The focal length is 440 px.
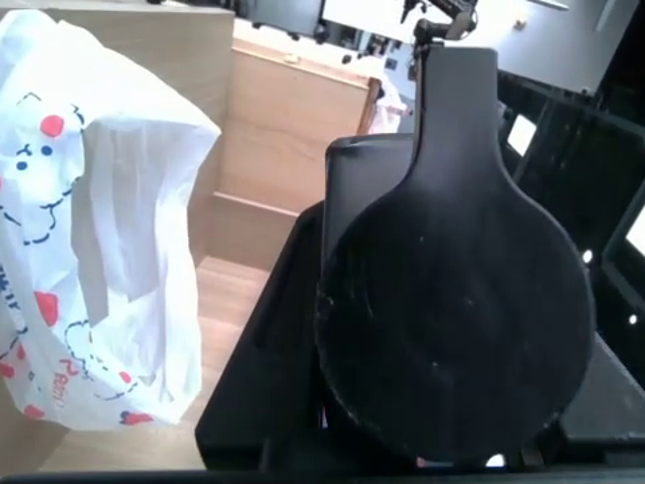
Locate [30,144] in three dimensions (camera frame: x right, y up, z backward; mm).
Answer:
(-169, 57, -269)

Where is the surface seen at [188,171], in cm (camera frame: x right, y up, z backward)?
(-14.5, 7.8, -49.7)

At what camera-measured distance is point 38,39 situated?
29.8 centimetres

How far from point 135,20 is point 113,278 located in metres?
0.266

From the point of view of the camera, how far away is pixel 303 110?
806 millimetres

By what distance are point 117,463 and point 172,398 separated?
208 mm

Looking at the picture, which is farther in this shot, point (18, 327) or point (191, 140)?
point (191, 140)

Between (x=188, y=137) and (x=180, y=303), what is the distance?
171 millimetres

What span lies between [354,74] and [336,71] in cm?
3.1

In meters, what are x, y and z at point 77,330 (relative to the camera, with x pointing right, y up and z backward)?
(-0.167, -0.060, -0.315)

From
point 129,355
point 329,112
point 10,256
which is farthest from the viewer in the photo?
point 329,112

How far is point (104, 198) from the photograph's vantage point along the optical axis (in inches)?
18.15

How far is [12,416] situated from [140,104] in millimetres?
332

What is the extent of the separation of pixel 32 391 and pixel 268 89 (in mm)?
598

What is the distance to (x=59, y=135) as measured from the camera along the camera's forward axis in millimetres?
271

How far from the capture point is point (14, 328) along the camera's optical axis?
0.326 meters

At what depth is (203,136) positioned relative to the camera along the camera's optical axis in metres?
0.469

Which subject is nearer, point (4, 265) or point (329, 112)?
point (4, 265)

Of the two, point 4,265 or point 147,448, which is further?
point 147,448

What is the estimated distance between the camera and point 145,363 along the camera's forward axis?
445 mm

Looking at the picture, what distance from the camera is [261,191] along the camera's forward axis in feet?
2.842

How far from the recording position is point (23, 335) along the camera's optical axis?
1.050 ft

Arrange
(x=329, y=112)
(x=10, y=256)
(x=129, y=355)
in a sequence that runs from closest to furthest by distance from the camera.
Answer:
(x=10, y=256) → (x=129, y=355) → (x=329, y=112)
